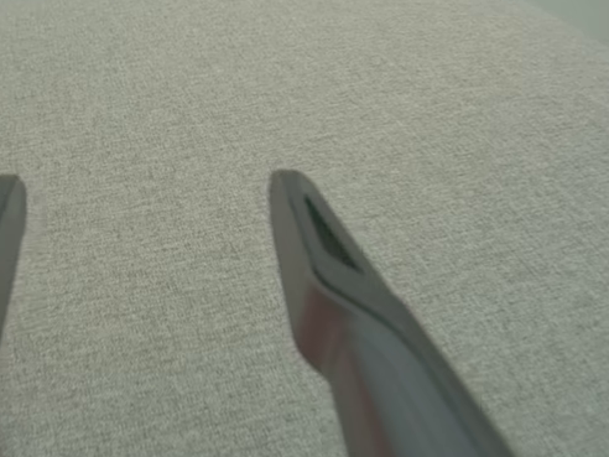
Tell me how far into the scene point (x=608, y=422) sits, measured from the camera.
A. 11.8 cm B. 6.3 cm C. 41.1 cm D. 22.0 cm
D
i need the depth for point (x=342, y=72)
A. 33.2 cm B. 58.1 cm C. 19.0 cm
A
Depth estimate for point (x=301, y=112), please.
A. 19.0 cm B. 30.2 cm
B
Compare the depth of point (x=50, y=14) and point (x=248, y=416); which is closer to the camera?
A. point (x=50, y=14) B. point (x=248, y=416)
B
